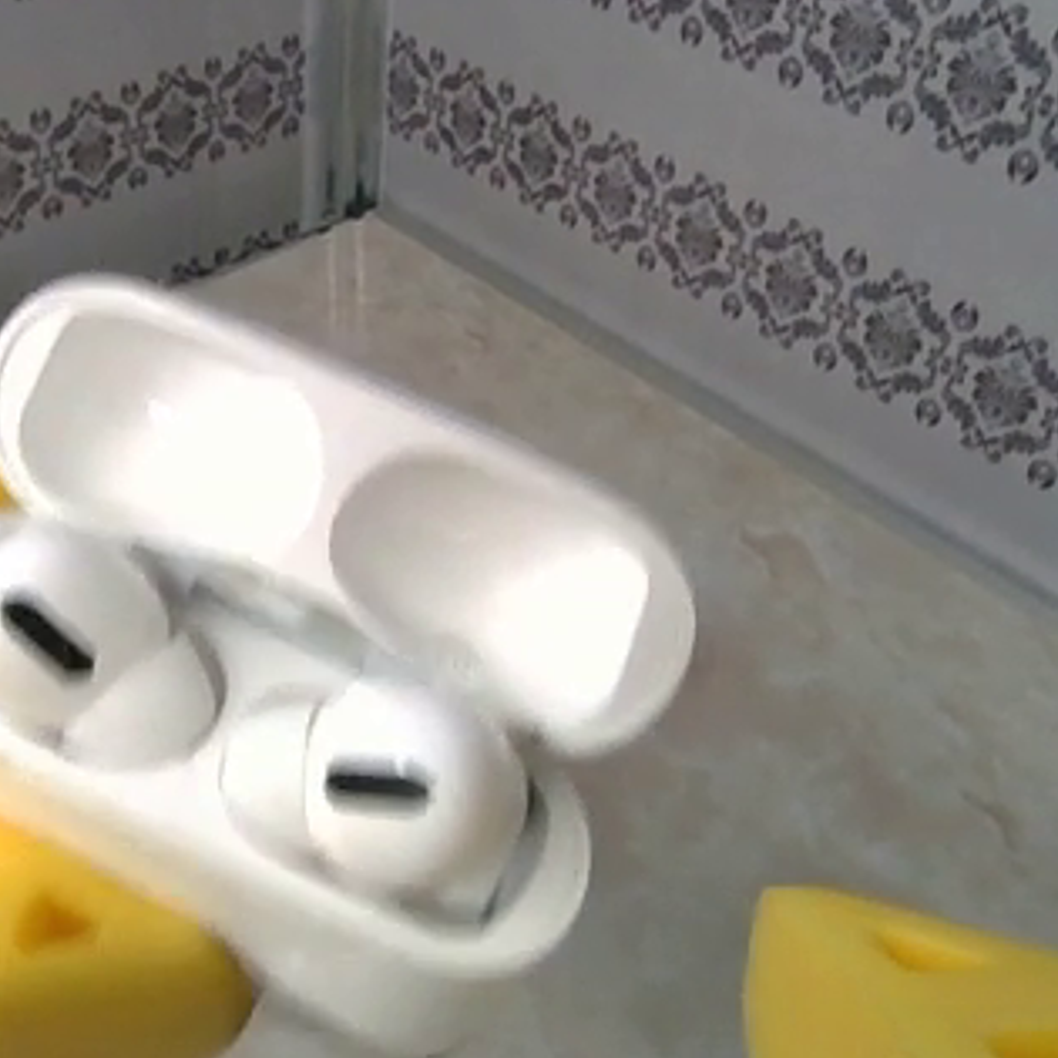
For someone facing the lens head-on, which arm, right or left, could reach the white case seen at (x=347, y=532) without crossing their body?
Right.

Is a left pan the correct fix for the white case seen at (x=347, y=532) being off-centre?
Yes.

